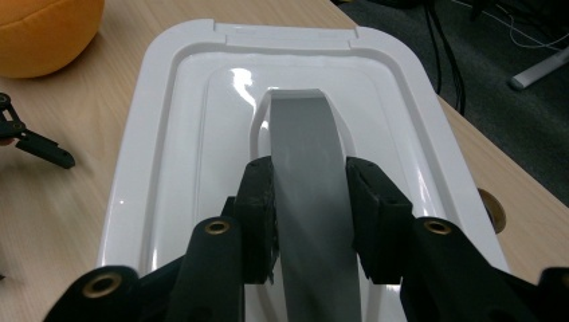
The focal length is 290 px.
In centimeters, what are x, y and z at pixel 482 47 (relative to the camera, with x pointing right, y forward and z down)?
(100.9, 147.0, -57.5)

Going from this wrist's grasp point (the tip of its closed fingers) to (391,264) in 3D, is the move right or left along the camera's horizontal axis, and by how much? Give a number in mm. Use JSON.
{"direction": "right", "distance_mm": 21}

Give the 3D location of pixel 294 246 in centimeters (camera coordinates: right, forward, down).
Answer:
(0.3, 9.1, 2.7)

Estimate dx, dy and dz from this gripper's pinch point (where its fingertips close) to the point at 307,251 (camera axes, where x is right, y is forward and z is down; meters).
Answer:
(-0.001, -0.022, 0.022)

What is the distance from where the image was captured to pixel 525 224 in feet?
0.96

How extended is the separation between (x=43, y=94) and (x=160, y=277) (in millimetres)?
330

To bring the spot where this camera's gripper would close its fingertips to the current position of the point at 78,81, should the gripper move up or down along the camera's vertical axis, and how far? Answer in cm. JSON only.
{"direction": "up", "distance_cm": 9.1}

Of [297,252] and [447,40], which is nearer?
[297,252]

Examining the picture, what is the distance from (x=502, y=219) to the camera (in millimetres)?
293

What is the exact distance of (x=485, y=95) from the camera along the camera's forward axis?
130.7 centimetres

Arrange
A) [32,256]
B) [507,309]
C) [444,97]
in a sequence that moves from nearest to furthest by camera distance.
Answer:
[507,309], [32,256], [444,97]

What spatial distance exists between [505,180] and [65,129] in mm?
456

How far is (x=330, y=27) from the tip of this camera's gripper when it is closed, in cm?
35.0

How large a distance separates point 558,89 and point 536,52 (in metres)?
0.25

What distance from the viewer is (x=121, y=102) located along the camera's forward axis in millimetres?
302

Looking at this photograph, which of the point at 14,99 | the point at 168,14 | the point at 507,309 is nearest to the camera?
the point at 507,309

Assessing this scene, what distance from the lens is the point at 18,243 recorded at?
229mm

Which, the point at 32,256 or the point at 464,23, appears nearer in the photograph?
the point at 32,256

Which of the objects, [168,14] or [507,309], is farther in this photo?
[168,14]

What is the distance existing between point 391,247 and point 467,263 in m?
0.02

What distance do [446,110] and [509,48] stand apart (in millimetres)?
1582

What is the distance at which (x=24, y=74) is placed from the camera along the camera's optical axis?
27.8 cm

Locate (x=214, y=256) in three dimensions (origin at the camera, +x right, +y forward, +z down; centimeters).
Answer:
(-1.5, 6.1, 2.0)

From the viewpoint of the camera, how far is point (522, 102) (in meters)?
1.31

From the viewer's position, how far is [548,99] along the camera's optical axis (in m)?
1.34

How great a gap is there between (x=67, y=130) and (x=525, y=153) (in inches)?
58.90

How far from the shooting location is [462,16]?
5.198 feet
